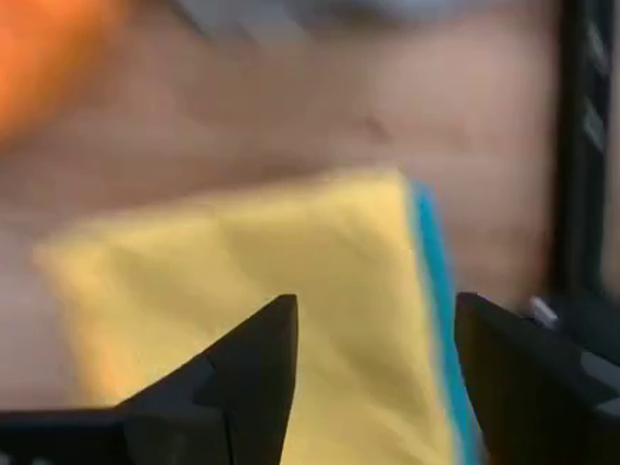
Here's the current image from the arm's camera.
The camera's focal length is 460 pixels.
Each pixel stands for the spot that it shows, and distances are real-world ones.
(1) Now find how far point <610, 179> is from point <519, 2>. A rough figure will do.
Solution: About 97 mm.
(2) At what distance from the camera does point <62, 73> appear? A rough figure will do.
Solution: About 205 mm.
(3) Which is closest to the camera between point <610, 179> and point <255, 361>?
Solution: Point <255, 361>.
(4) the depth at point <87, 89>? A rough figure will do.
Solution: About 212 mm.
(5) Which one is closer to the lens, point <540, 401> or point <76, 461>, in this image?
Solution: Point <76, 461>.
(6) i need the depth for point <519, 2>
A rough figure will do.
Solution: About 221 mm.
